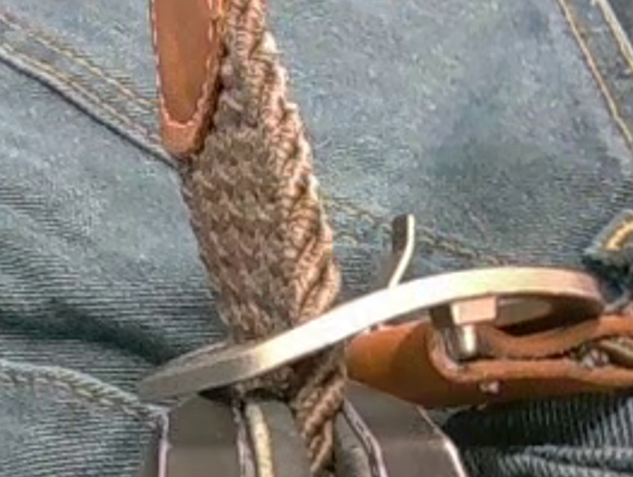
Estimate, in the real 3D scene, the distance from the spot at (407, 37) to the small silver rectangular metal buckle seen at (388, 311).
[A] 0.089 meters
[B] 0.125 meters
B
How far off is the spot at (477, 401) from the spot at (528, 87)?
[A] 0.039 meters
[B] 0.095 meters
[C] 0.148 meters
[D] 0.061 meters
B
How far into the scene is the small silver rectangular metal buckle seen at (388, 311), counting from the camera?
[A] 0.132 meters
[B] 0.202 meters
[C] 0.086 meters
C
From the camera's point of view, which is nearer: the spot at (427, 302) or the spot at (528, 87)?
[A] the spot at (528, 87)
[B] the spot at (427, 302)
B
